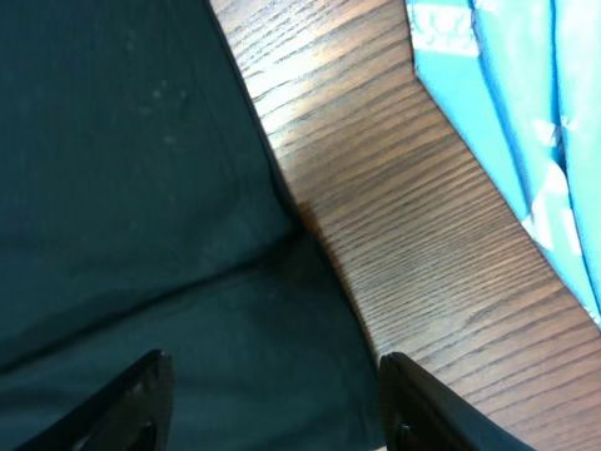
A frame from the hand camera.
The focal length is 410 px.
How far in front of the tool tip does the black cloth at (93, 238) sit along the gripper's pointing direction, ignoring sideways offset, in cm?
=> 13.1 cm
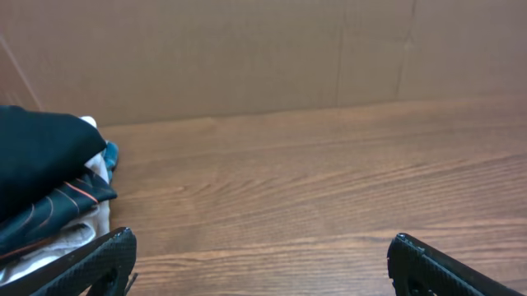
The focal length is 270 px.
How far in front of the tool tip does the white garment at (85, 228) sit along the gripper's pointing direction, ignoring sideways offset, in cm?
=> 13.4 cm
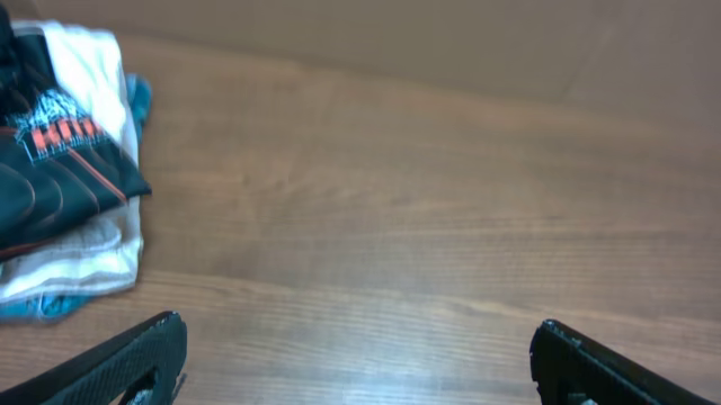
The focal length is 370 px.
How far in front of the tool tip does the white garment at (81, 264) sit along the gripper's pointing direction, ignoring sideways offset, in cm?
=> 14.6 cm
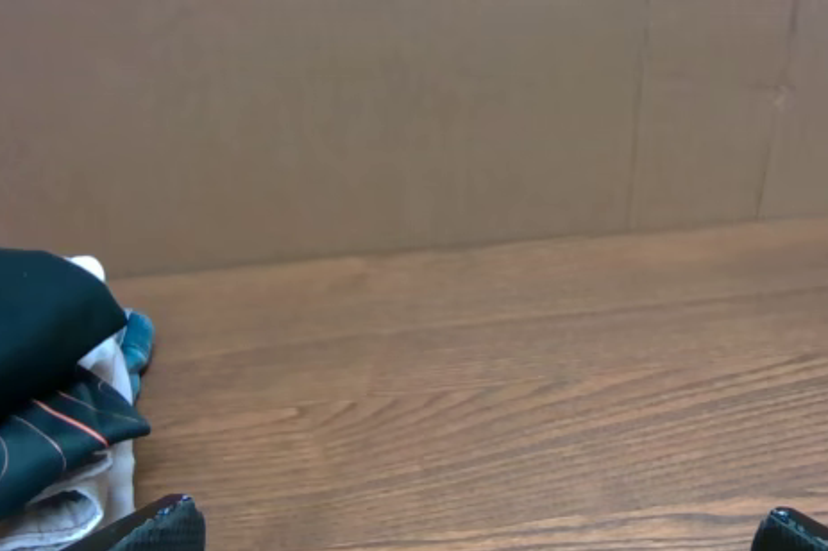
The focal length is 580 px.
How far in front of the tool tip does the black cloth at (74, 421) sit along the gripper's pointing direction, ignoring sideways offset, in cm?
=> 14.1 cm
